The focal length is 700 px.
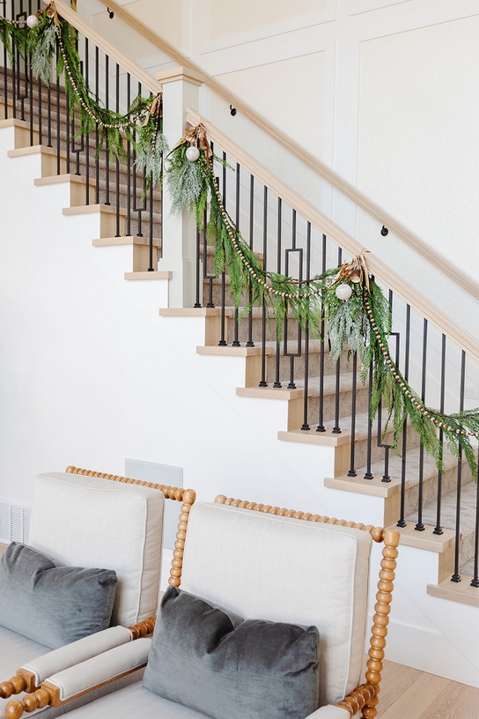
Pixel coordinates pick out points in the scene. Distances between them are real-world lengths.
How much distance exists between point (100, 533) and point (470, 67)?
11.0 ft

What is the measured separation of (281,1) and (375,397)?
10.4 ft

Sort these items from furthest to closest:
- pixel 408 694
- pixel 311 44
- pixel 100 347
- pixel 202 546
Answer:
1. pixel 311 44
2. pixel 100 347
3. pixel 408 694
4. pixel 202 546

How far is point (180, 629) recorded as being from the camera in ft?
6.16

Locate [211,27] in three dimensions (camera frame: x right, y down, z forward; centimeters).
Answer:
(-20, -242, 512)

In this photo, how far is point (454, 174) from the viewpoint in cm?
415

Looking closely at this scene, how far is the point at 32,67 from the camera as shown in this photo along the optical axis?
4.01m

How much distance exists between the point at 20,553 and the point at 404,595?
5.12 ft

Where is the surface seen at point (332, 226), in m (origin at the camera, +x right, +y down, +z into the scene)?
(0.39, -0.56, 2.97)

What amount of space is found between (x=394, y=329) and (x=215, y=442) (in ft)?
5.49

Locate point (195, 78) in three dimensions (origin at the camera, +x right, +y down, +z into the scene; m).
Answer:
(-0.21, -1.38, 3.44)

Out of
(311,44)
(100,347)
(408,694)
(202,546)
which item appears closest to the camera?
(202,546)

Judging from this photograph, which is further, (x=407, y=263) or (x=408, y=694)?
(x=407, y=263)

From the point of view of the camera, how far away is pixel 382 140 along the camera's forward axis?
4.40m

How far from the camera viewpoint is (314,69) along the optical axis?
4650 mm

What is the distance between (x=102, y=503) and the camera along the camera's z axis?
2325mm

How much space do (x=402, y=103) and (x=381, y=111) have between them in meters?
0.14

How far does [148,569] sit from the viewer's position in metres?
2.27

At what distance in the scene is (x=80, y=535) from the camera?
234cm

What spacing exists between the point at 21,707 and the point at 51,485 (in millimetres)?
848

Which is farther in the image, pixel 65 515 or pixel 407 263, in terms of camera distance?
pixel 407 263

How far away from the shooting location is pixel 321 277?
303 cm

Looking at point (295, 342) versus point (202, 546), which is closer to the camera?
point (202, 546)
